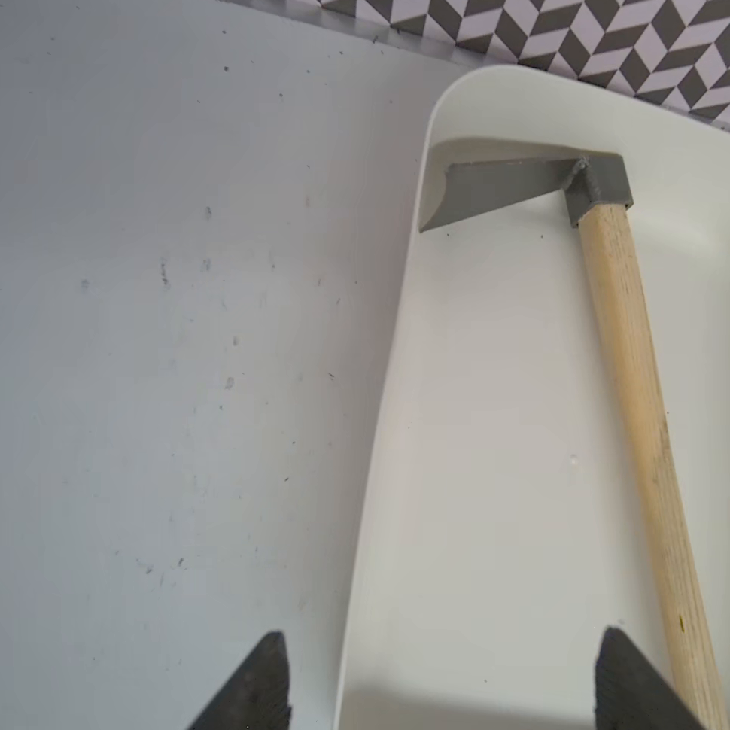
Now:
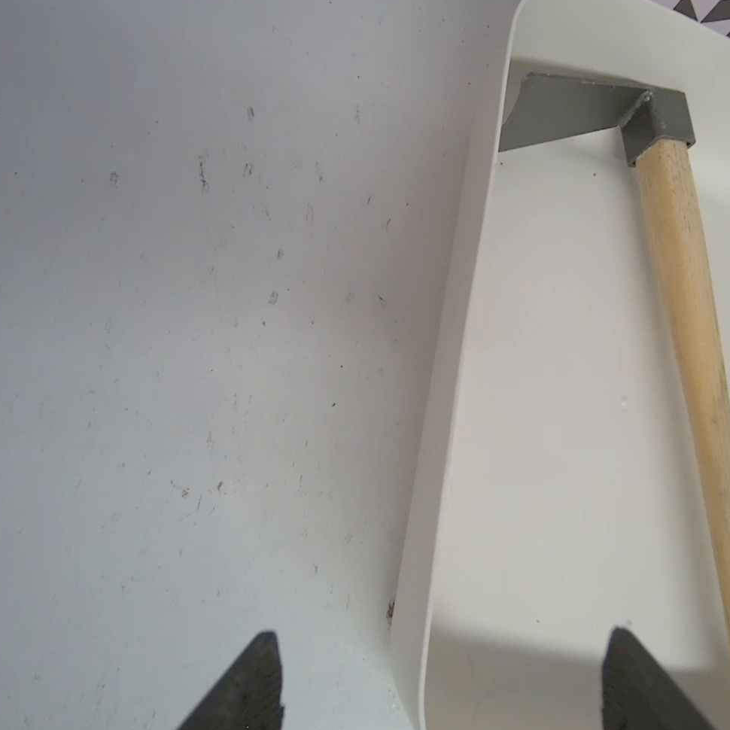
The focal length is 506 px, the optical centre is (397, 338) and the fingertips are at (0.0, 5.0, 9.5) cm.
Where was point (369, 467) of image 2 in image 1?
[319, 537]
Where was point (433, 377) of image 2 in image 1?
[378, 448]
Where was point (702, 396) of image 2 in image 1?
[643, 455]
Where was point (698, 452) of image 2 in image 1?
[643, 511]
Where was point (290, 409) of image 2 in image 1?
[245, 486]
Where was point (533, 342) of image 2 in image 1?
[477, 408]
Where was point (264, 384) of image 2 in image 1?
[221, 464]
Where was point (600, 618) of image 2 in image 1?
[546, 677]
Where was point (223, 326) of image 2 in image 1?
[183, 414]
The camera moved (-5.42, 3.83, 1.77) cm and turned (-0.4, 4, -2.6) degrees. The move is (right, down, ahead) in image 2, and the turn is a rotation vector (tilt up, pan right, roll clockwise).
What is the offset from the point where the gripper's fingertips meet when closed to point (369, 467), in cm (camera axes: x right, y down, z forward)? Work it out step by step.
Same point in image 1: (319, 537)
Lens distortion: small
With the camera's turn undone = (319, 537) rotated by (0.4, -4, 2.6) degrees = (274, 531)
Disparity in x = 274 - 369 = -95 px
Pixels from centre = 274 - 397 = -123 px
Depth = (focal length * move right - pixels from centre * move ahead) / disparity = (506 * (-5.42) - (-123) * 1.77) / (-95) = (-2742.52 - (-217.71)) / (-95) = -2524.81 / (-95) = 26.6 cm
Right of the camera: about -1.5 cm
Down from the camera: about 6.3 cm
Offset = (right, down, depth) - fingertips = (-1.5, 6.3, 26.6) - (0.0, 5.0, 9.5) = (-1.5, 1.3, 17.1) cm
Between the fingers? no
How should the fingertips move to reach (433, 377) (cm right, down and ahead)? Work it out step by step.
Same point in image 1: (378, 448)
Lens distortion: small
With the camera's turn undone = (378, 448) rotated by (0.4, -4, 2.6) degrees = (338, 443)
Disparity in x = 338 - 433 = -95 px
Pixels from centre = 338 - 397 = -59 px
Depth = (focal length * move right - pixels from centre * move ahead) / disparity = (506 * (-5.42) - (-59) * 1.77) / (-95) = (-2742.52 - (-104.43)) / (-95) = -2638.09 / (-95) = 27.8 cm
Right of the camera = (x - centre x) * depth / focal length = (433 - 397) * 27.8 / 506 = 2.0 cm
Down from the camera = (y - centre y) * depth / focal length = (377 - 338) * 27.8 / 506 = 2.1 cm
Offset = (right, down, depth) - fingertips = (2.0, 2.1, 27.8) - (0.0, 5.0, 9.5) = (2.0, -2.9, 18.3) cm
Between the fingers? no
